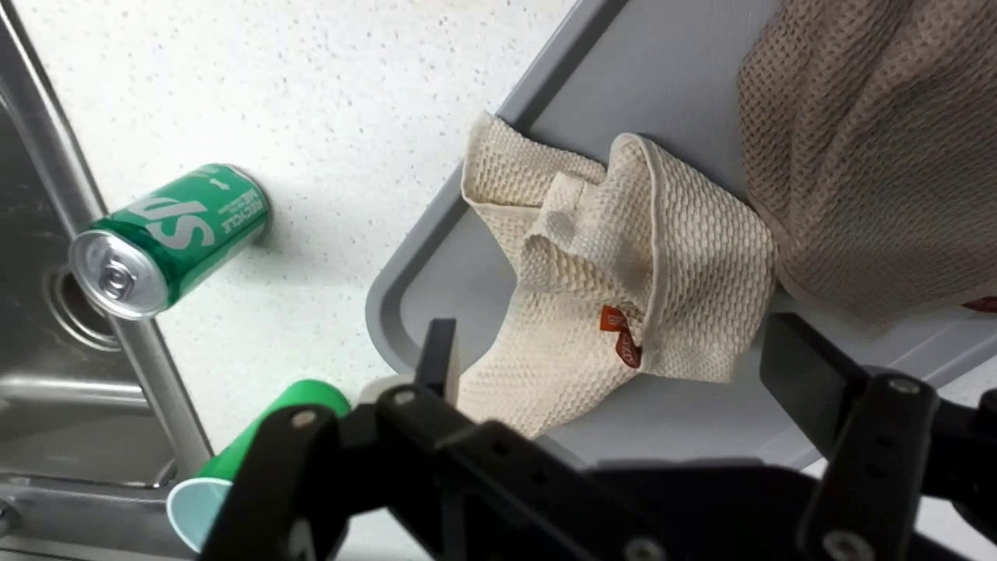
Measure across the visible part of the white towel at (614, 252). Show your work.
Actual size ≈ 15.6 cm
Edge pixels: (593, 407), (631, 133)
Apparent size = √((631 - 593)² + (407 - 133)²) = 277 px
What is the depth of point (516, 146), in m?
0.308
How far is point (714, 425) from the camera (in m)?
0.398
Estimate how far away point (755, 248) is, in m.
0.297
